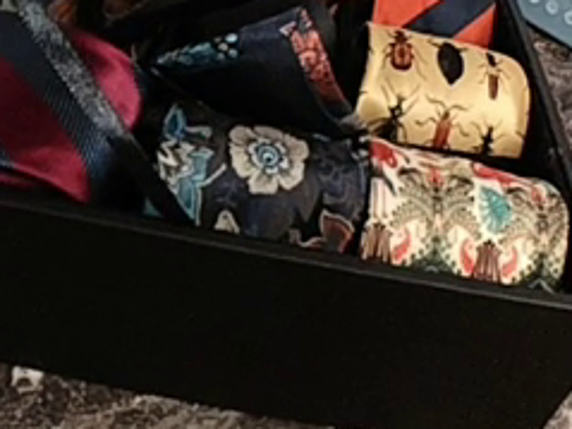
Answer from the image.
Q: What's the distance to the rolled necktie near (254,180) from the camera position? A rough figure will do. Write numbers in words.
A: twenty-four centimetres
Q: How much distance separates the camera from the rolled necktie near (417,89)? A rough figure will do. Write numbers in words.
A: thirty-one centimetres
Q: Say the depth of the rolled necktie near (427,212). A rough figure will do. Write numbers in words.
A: twenty-five centimetres
